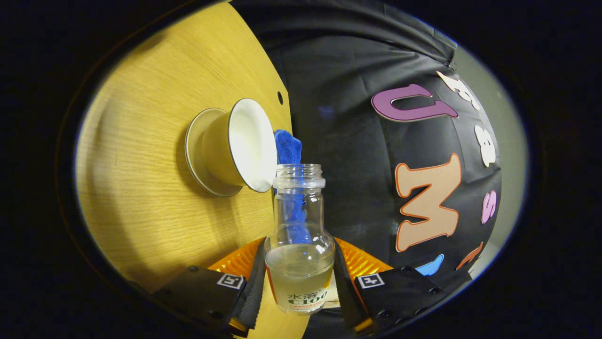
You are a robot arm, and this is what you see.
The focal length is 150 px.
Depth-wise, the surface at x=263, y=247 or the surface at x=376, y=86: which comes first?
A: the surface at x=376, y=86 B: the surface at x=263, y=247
B
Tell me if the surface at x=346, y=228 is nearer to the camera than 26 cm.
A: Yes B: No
B
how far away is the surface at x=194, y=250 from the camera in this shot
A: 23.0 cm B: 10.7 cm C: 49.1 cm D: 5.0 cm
B
